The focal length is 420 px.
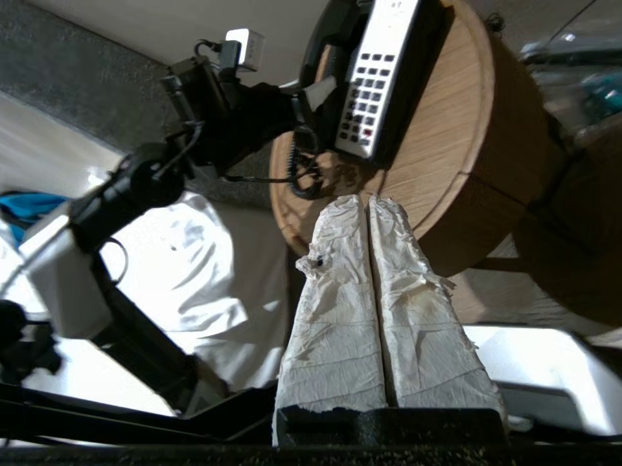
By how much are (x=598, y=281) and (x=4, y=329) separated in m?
0.964

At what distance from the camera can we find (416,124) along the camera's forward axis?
1.638 ft

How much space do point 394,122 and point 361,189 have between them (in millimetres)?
101

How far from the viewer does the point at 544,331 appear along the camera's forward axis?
0.660 meters

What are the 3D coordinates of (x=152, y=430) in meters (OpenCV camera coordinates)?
(-0.118, 0.147, 0.310)

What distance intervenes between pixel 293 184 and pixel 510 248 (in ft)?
2.059

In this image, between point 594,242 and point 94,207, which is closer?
point 94,207

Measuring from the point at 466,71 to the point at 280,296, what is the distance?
28.66 inches

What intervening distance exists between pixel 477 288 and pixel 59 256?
2.954ft

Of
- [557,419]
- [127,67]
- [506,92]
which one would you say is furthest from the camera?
[127,67]

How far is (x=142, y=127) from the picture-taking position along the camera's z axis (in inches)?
34.24

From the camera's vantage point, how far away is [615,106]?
71.4 cm

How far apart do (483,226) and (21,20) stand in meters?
0.863

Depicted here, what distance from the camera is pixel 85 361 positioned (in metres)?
1.398

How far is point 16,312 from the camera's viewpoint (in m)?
0.250

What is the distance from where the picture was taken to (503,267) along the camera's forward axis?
38.93 inches

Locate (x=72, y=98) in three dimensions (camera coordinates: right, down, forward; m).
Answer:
(-0.451, -0.254, 0.795)

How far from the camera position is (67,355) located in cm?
156.0

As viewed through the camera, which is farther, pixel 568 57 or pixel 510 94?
pixel 568 57

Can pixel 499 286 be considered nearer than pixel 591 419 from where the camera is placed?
No

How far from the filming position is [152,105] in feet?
2.923

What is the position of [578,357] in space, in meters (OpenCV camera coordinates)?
(0.410, 0.192, 0.616)

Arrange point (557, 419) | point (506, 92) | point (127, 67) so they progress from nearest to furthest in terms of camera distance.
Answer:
1. point (506, 92)
2. point (557, 419)
3. point (127, 67)
